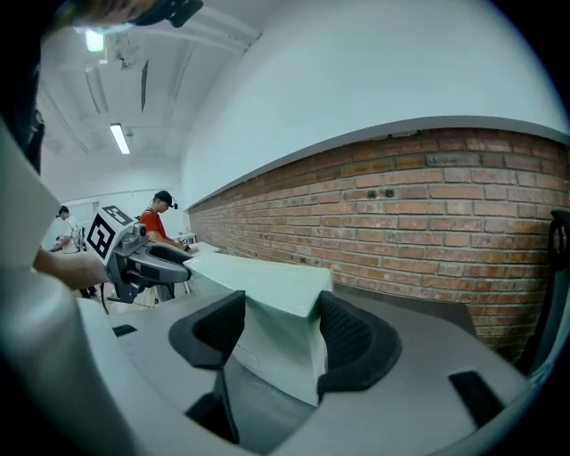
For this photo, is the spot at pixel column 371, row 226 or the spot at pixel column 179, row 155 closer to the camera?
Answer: spot at pixel column 371, row 226
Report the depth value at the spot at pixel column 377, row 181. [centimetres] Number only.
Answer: 47.8
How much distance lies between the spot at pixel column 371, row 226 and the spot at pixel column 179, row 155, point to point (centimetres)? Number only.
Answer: 450.0
